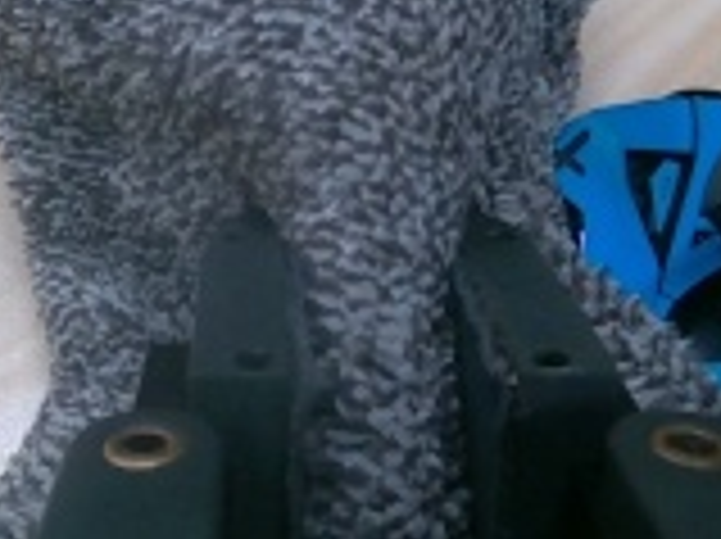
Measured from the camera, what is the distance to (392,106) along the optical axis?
0.286 ft

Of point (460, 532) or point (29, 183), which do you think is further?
point (29, 183)

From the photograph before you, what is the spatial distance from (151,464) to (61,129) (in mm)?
49

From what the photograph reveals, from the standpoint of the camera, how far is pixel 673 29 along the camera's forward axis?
0.560 feet

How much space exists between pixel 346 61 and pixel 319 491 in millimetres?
37

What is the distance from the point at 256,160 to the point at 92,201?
0.075ft

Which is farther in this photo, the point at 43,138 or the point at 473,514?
the point at 43,138

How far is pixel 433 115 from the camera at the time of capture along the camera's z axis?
0.293ft

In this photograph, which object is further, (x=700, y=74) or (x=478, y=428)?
(x=700, y=74)

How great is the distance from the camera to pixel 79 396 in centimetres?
10.2

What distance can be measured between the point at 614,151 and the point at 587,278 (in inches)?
1.54

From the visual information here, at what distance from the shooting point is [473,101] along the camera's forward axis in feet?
0.308

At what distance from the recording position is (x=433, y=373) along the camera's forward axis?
3.30 inches

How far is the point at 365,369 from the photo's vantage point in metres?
0.082

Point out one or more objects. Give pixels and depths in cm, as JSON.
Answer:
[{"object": "cloth", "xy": [306, 92], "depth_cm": 8.6}]

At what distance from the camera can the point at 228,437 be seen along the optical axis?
0.070 metres

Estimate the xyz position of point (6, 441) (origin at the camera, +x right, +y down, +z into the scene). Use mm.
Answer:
(-43, 21, 118)

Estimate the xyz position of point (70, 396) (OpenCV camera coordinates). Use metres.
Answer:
(-0.031, 0.013, 0.102)
